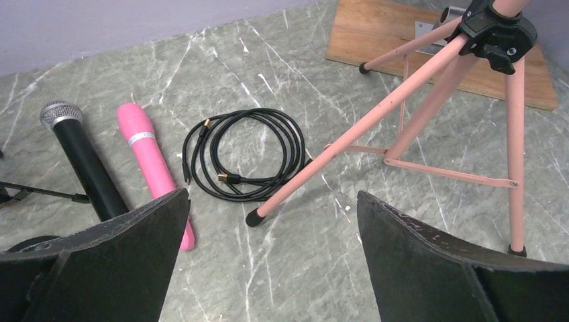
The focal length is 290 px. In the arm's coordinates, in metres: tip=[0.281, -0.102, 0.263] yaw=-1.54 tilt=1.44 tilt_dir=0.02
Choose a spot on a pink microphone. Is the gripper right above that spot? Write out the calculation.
Pink microphone: pixel (135, 123)
Going straight down, the gripper lands at: (265, 280)
Gap right in the picture: about -0.196 m
Gap up in the picture: about 0.198 m
Picture right, in the arm's axes = (cos(yaw), sin(yaw)) = (cos(-1.54), sin(-1.54)) = (0.031, -1.000)
Picture up, in the arm's axes = (-sin(yaw), cos(yaw)) = (1.000, 0.031)
Move = gap right * picture right + gap up * picture up = -0.196 * (0.031, -1.000) + 0.198 * (1.000, 0.031) = (0.192, 0.202) m
Target = tip + move = (0.281, -0.102) + (0.192, 0.202) = (0.473, 0.100) m
Distance to move = sqrt(0.192^2 + 0.202^2) = 0.279 m
Lined up (within 0.02 m)? 0.279 >= 0.02, so no
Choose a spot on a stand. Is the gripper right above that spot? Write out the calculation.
Stand: pixel (494, 37)
Going straight down, the gripper lands at: (265, 280)
Gap right in the picture: about 0.165 m
Gap up in the picture: about 0.134 m
Picture right, in the arm's axes = (cos(yaw), sin(yaw)) = (cos(-1.54), sin(-1.54)) = (0.031, -1.000)
Picture up, in the arm's axes = (-sin(yaw), cos(yaw)) = (1.000, 0.031)
Move = gap right * picture right + gap up * picture up = 0.165 * (0.031, -1.000) + 0.134 * (1.000, 0.031) = (0.139, -0.161) m
Target = tip + move = (0.281, -0.102) + (0.139, -0.161) = (0.420, -0.263) m
Distance to move = sqrt(0.139^2 + (-0.161)^2) = 0.213 m
Lined up (within 0.02 m)? 0.213 >= 0.02, so no
